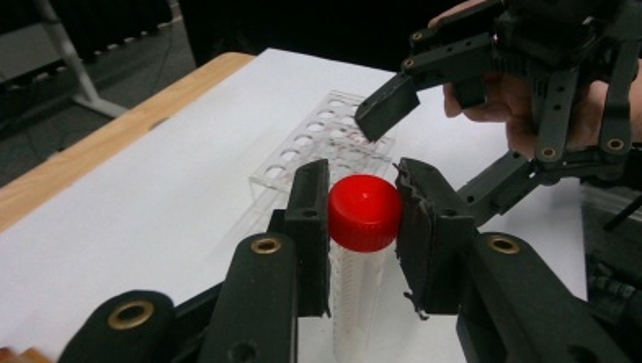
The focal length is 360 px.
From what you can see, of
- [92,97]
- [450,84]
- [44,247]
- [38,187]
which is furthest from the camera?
[92,97]

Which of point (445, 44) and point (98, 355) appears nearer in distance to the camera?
point (98, 355)

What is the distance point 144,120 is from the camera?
20.50 inches

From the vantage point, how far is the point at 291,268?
0.215ft

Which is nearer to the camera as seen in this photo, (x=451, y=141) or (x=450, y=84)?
(x=450, y=84)

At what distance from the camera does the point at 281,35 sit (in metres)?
1.27

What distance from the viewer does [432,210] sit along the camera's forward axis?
7.6 centimetres

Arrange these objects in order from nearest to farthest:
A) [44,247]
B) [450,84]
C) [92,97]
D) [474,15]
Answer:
[474,15]
[450,84]
[44,247]
[92,97]

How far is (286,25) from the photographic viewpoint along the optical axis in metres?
1.23

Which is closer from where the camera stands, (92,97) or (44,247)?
(44,247)

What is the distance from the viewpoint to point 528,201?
1.161 feet

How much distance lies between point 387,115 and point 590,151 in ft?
0.34

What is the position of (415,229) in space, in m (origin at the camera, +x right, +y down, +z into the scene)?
(0.023, 0.011, 0.084)

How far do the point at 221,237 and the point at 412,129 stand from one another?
0.27 metres

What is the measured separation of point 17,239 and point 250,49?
126.4 centimetres

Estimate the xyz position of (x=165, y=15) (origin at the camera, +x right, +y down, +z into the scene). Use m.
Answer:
(-1.055, -1.129, 2.418)

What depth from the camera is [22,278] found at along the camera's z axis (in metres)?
0.31

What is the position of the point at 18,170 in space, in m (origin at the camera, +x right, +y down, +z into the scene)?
(-1.166, -0.041, 1.389)

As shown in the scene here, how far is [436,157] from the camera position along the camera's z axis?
407 millimetres

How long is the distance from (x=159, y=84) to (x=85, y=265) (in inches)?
70.27

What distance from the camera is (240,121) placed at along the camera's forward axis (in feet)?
1.55

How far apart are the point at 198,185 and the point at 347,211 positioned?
12.92 inches

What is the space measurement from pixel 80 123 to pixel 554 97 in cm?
188.8
